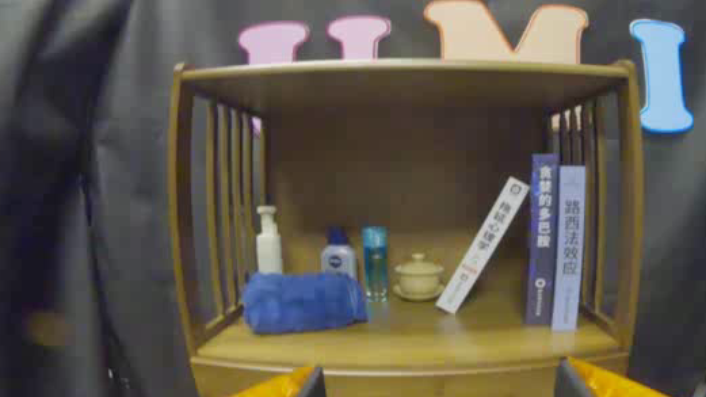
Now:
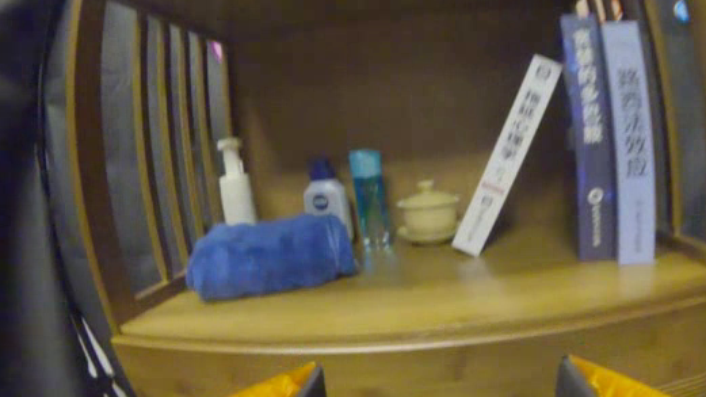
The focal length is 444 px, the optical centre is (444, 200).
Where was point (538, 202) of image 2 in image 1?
[503, 275]
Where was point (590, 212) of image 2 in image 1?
[535, 292]
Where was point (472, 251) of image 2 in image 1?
[450, 310]
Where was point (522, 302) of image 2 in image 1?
[482, 350]
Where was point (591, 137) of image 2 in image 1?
[542, 243]
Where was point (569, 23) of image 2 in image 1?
[538, 160]
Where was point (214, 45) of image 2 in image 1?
[255, 121]
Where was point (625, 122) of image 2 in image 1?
[566, 237]
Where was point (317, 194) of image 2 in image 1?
[333, 255]
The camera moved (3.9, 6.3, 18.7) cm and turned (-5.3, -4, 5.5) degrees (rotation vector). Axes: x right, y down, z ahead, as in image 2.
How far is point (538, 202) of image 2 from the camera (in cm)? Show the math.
Same point in image 1: (503, 275)
Lens distortion: too large to triangulate
Depth ≈ 65.2 cm
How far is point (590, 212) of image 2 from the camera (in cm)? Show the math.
Same point in image 1: (535, 292)
Lens distortion: too large to triangulate
Depth ≈ 41.4 cm
